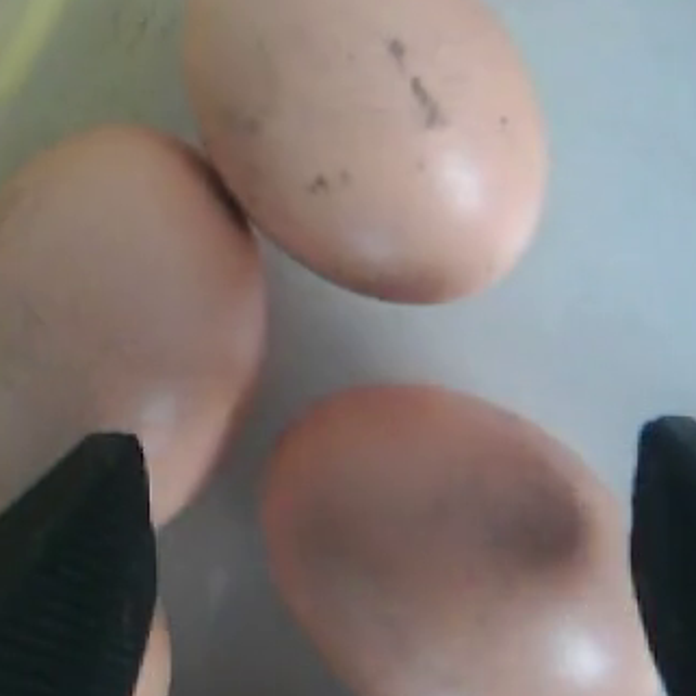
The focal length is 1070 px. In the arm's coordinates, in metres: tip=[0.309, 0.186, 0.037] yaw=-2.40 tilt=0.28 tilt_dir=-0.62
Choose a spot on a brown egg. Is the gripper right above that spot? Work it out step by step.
Brown egg: at (363, 96)
Spot straight below the gripper: (393, 471)
Error right in the image ~ -0.006 m
Error up in the image ~ 0.046 m
Image right, in the arm's axes = (cos(yaw), sin(yaw)) = (cos(-2.40), sin(-2.40)) = (-0.737, -0.675)
Image up, in the arm's axes = (-sin(yaw), cos(yaw)) = (0.675, -0.737)
Move = error right * image right + error up * image up = -0.006 * (-0.737, -0.675) + 0.046 * (0.675, -0.737) = (0.035, -0.030) m
Target = tip + move = (0.309, 0.186) + (0.035, -0.030) = (0.344, 0.156) m
Distance to move = sqrt(0.035**2 + (-0.030)**2) = 0.046 m
Lined up (within 0.02 m)? 0.046 >= 0.02, so no
